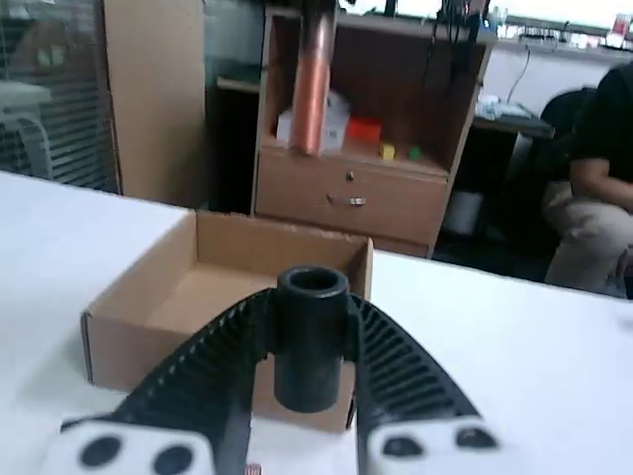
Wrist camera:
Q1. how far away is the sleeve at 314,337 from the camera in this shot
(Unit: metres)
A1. 0.121 m.

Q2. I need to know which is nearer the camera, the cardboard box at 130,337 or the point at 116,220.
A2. The cardboard box at 130,337.

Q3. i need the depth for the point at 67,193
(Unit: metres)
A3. 0.452 m.

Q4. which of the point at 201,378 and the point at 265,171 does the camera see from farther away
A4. The point at 265,171.

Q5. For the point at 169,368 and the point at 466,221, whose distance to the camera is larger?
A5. The point at 466,221.

